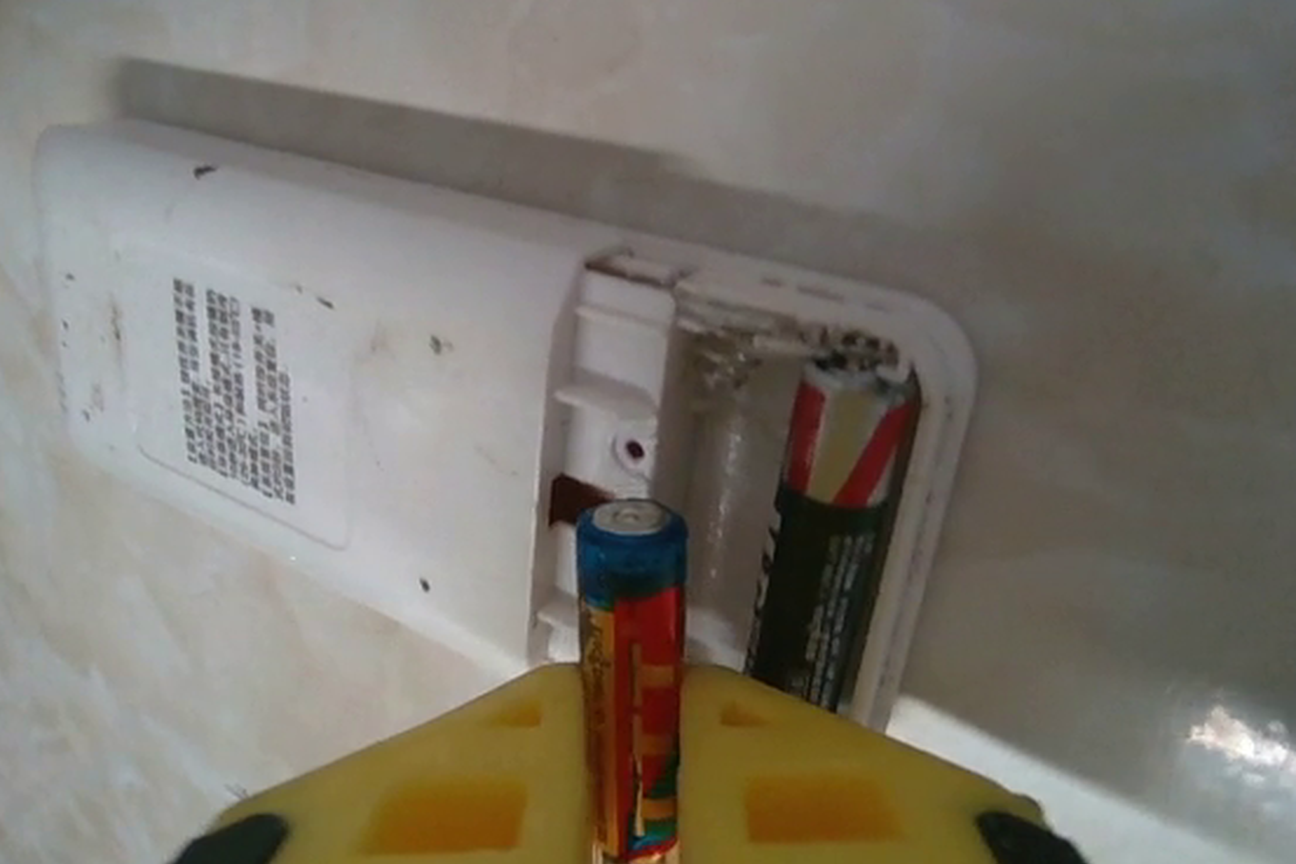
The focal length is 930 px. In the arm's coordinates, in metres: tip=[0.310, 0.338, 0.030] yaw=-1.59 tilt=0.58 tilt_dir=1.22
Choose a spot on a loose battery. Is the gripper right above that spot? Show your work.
Loose battery: pixel (633, 663)
Spot straight below the gripper: (630, 716)
Offset right in the image ≈ 0.005 m
Offset up in the image ≈ 0.011 m
Image right, in the arm's axes = (cos(yaw), sin(yaw)) = (cos(-1.59), sin(-1.59)) = (-0.019, -1.000)
Image up, in the arm's axes = (-sin(yaw), cos(yaw)) = (1.000, -0.019)
Move = offset right · image right + offset up · image up = 0.005 · (-0.019, -1.000) + 0.011 · (1.000, -0.019) = (0.011, -0.005) m
Goal = tip + move = (0.310, 0.338) + (0.011, -0.005) = (0.321, 0.333) m
Distance to move = √(0.011² + (-0.005)²) = 0.012 m
Lined up (within 0.02 m)? 0.012 < 0.02, so yes
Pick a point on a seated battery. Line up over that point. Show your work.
Seated battery: pixel (835, 546)
Spot straight below the gripper: (630, 716)
Offset right in the image ≈ 0.019 m
Offset up in the image ≈ 0.021 m
Image right, in the arm's axes = (cos(yaw), sin(yaw)) = (cos(-1.59), sin(-1.59)) = (-0.019, -1.000)
Image up, in the arm's axes = (-sin(yaw), cos(yaw)) = (1.000, -0.019)
Move = offset right · image right + offset up · image up = 0.019 · (-0.019, -1.000) + 0.021 · (1.000, -0.019) = (0.021, -0.019) m
Goal = tip + move = (0.310, 0.338) + (0.021, -0.019) = (0.331, 0.319) m
Distance to move = √(0.021² + (-0.019)²) = 0.028 m
Lined up already (within 0.02 m)? 0.028 ≥ 0.02, so no
